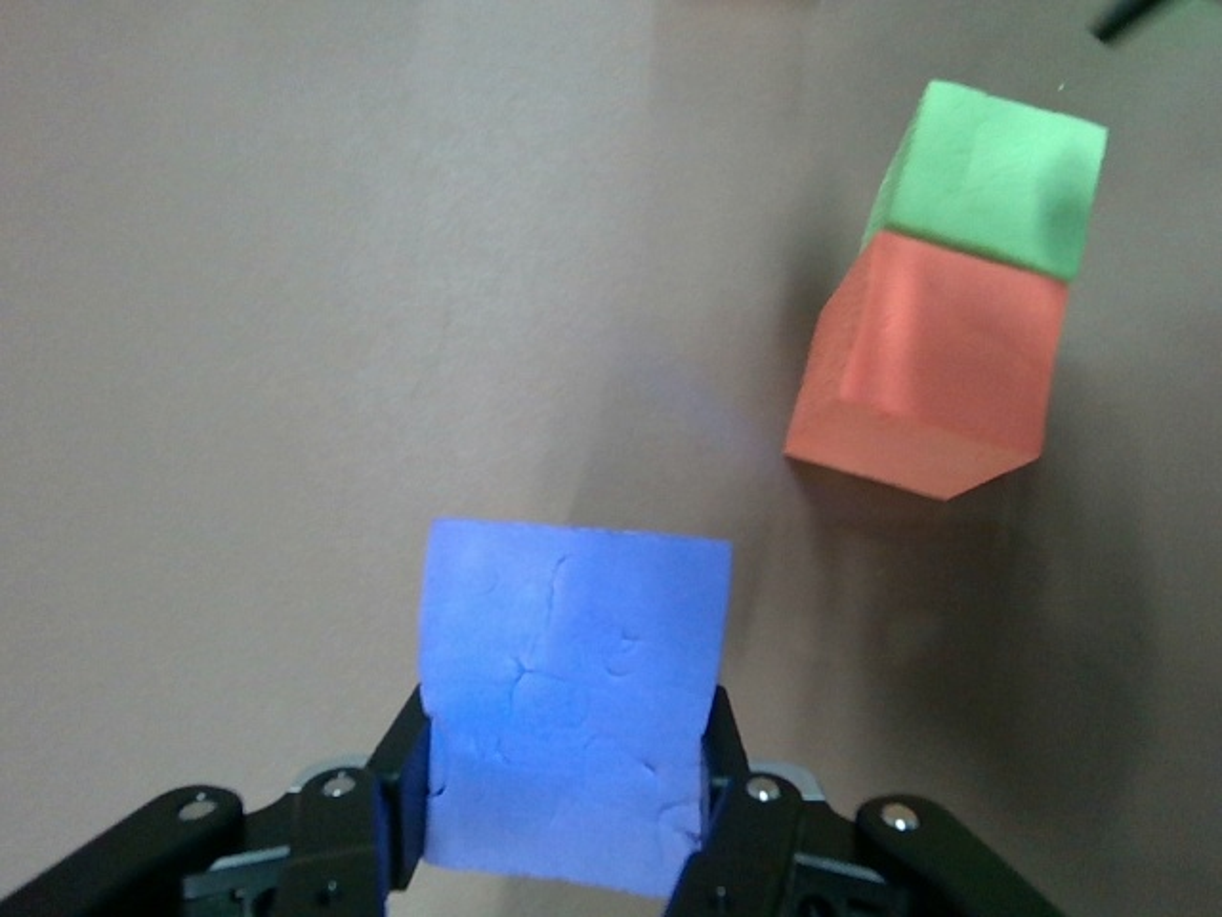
How wide do my fingers need to spread to hold the orange block near (927, 383) in centimeters? A rough figure will do. Answer: Just about 8 centimeters.
How far does the orange block near (927, 383) lie from the point of view of this shot in centimeters? A rough figure will do. Answer: The orange block near (927, 383) sits about 21 centimeters away.
